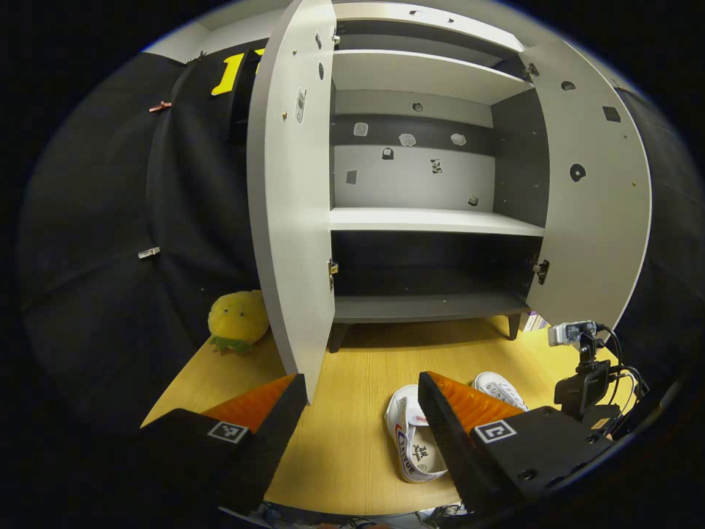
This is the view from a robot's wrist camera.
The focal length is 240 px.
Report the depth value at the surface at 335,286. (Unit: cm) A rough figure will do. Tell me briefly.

57 cm or so.

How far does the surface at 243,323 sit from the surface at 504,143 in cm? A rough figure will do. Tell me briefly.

About 89 cm apart.

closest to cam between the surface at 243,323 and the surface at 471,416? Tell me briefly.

The surface at 471,416 is closer to the camera.

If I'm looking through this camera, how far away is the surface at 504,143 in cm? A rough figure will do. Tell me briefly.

48 cm, roughly.

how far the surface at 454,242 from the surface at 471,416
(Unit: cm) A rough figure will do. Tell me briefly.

~65 cm

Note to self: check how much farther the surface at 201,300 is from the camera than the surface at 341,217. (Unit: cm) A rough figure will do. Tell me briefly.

Something like 44 cm.

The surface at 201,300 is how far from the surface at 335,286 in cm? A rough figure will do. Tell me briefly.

Just about 71 cm.

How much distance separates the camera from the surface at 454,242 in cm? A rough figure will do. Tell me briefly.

I'd say 66 cm.

